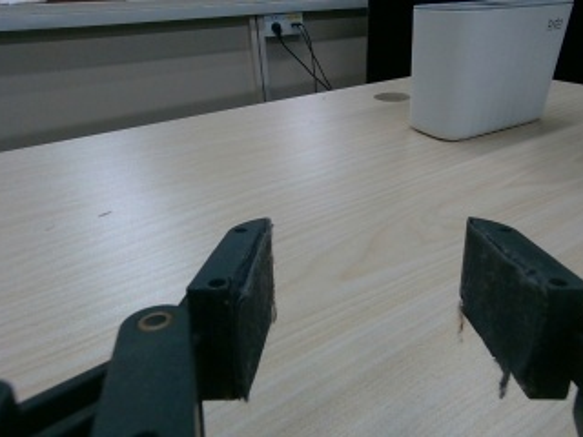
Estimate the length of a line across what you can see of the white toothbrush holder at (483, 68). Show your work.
True size ≈ 14.1 cm
Edge pixels: (412, 70), (554, 70)
Size in the image = 554 - 412 = 142 px
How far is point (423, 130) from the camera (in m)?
0.38
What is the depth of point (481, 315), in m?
0.09
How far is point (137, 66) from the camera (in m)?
1.42
